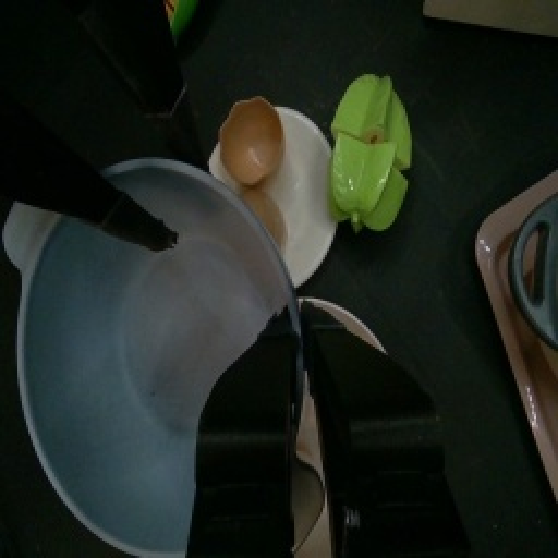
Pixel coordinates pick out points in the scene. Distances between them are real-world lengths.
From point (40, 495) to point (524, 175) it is 0.380 meters.
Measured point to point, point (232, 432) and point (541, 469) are 0.203 meters apart.
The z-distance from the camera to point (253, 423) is 0.073 meters.
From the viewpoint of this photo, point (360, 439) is 0.071 meters away.
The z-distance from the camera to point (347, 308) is 0.222 meters.
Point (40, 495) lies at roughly 0.263 meters from the camera.
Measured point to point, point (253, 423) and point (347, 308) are 0.157 meters apart.
